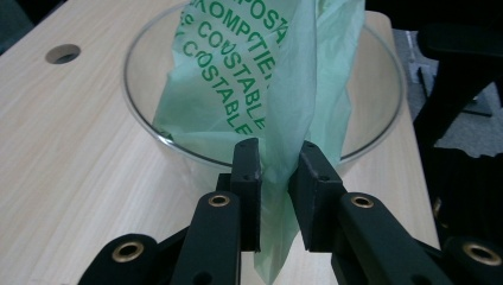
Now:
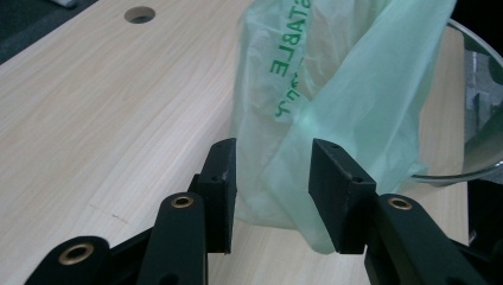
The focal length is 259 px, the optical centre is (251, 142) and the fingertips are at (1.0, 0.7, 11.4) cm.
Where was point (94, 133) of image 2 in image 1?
[27, 194]
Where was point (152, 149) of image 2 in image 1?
[98, 197]
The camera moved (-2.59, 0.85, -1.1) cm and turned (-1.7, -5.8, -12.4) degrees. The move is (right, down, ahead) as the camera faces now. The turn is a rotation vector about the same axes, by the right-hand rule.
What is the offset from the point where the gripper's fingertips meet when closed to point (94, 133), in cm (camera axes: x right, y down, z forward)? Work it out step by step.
In image 1: (27, 194)
Lens distortion: small
Without the rotation = (27, 194) rotated by (1.7, 5.8, 12.4) degrees = (65, 140)
Shift in x = 65 - 94 = -29 px
Pixels from centre = 65 - 251 = -186 px
Depth = (focal length × move right - pixels from centre × move ahead) / shift = (259 × (-2.59) - (-186) × (-1.1)) / (-29) = (-670.81 - 204.6) / (-29) = -875.41 / (-29) = 30.2 cm
Right of the camera ≈ -18.6 cm
Down from the camera ≈ -1.1 cm
Offset = (right, down, depth) - fingertips = (-18.6, -1.1, 30.2) - (1.0, 0.7, 11.4) = (-19.6, -1.8, 18.8) cm
Between the fingers? no
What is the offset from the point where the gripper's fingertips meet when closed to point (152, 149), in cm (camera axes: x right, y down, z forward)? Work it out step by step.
In image 1: (98, 197)
Lens distortion: small
Without the rotation = (98, 197) rotated by (1.7, 5.8, 12.4) degrees = (125, 157)
Shift in x = 125 - 152 = -27 px
Pixels from centre = 125 - 251 = -126 px
Depth = (focal length × move right - pixels from centre × move ahead) / shift = (259 × (-2.59) - (-126) × (-1.1)) / (-27) = (-670.81 - 138.6) / (-27) = -809.41 / (-27) = 30.0 cm
Right of the camera ≈ -11.6 cm
Down from the camera ≈ 0.7 cm
Offset = (right, down, depth) - fingertips = (-11.6, 0.7, 30.0) - (1.0, 0.7, 11.4) = (-12.6, 0.0, 18.6) cm
Between the fingers? no
